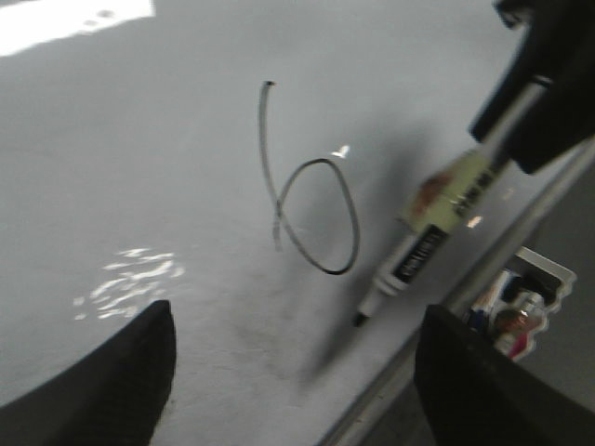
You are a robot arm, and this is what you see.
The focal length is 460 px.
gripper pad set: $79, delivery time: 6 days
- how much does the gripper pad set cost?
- $79
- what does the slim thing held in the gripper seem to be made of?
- it looks like it's made of plastic.
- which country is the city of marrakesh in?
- morocco
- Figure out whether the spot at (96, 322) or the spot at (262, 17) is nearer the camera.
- The spot at (96, 322).
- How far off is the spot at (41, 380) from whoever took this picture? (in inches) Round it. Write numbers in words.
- Seven inches.
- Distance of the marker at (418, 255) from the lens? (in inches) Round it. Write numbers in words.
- Eight inches.
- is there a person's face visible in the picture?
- no, there's no face anywhere in view.
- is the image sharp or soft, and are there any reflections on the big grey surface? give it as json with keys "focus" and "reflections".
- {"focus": "soft", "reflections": true}
